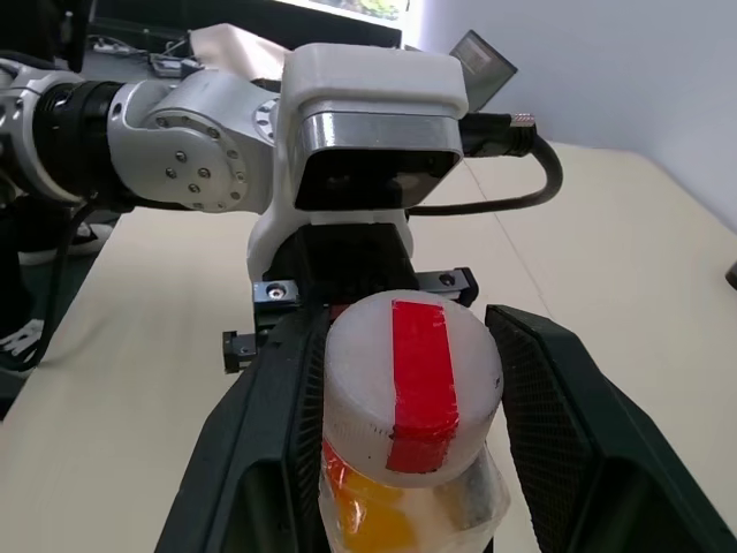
What is the true length of the red label strip, not its size in pixels? Give it in centimetres. Number only.
3.4
Width across the red label strip, please. Give it in centimetres. Number only.
1.1
From the bottle at pixel x=410, y=483, how far is the red label strip at pixel x=426, y=409? Give it in centimetres. Number only.
2.0
